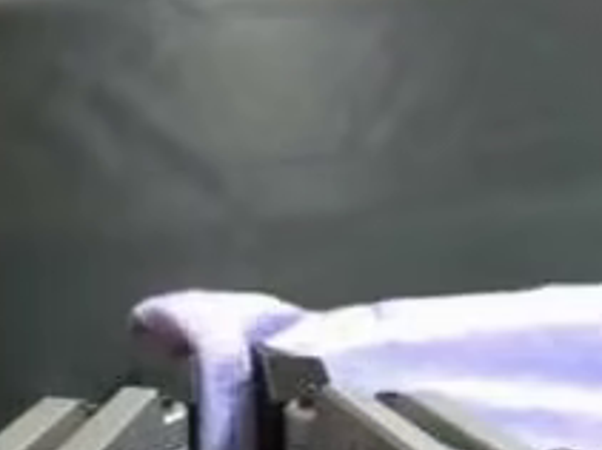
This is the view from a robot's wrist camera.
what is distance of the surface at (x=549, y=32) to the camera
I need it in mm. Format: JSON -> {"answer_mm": 437}
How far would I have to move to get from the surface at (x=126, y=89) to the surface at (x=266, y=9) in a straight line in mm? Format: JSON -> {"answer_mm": 99}
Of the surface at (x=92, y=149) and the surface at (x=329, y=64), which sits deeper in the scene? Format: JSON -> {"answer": "surface at (x=329, y=64)"}
